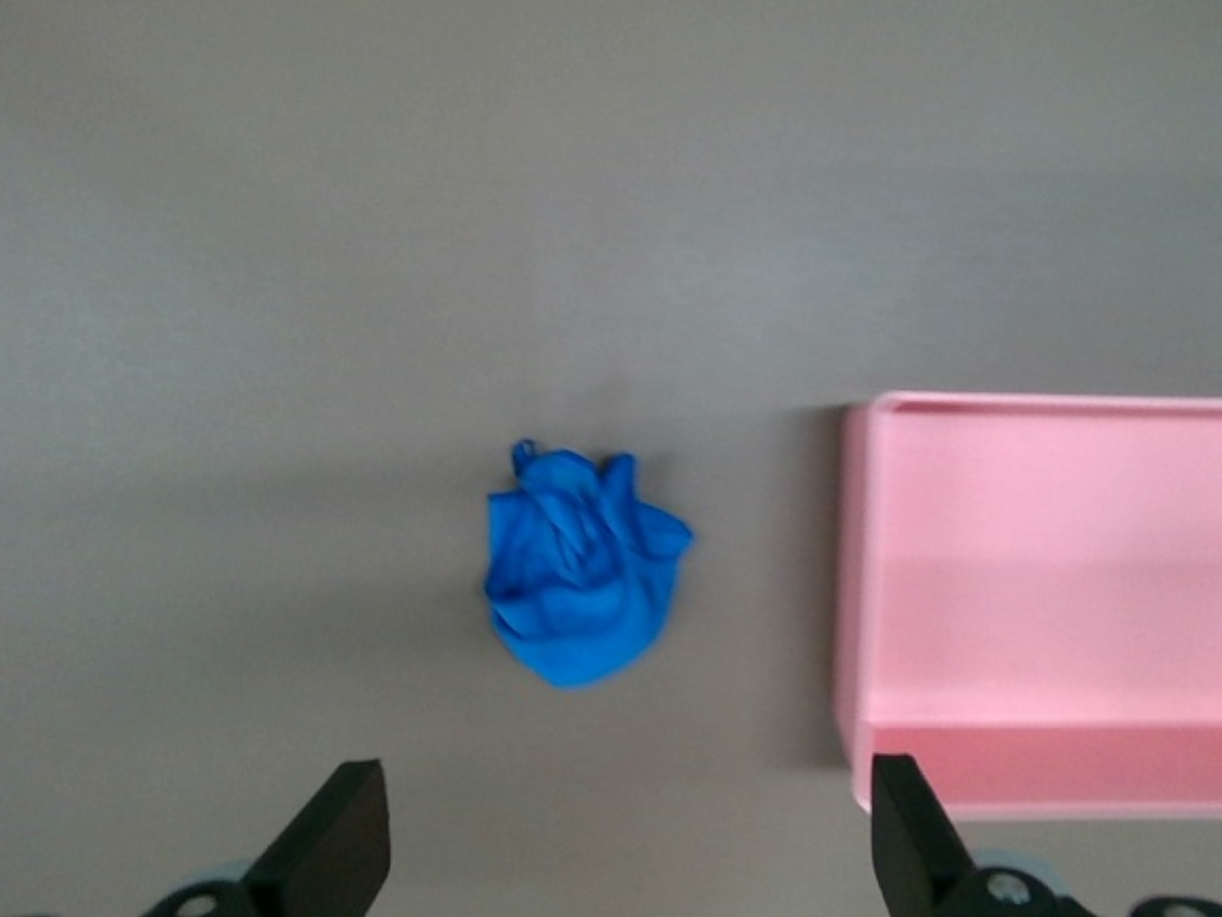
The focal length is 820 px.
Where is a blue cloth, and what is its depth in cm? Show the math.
Location: (582, 574)
Opposite edges: (569, 685), (597, 470)
Size in pixels = sqrt((597 - 569)**2 + (685 - 470)**2) = 217 px
Physical size ~ 14.2 cm
Distance = focal length * physical size / size in pixels = 820 * 14.2 / 217 = 53.7 cm
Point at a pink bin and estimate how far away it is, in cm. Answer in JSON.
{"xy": [1100, 591], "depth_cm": 55.5}
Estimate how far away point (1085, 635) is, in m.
0.559
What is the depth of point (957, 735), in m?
0.551
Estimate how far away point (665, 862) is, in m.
0.572
